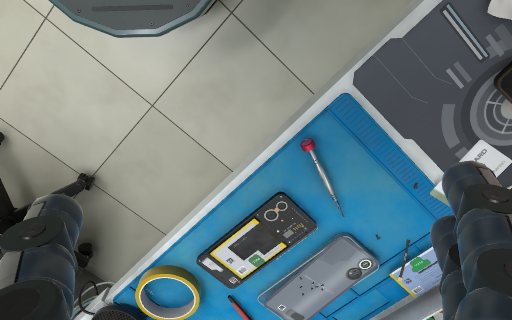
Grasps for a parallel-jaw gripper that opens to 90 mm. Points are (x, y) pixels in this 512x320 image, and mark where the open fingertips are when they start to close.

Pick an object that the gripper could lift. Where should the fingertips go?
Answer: [[312, 183], [336, 172]]

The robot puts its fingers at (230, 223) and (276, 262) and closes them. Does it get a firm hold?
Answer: Yes

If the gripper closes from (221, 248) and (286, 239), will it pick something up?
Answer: No

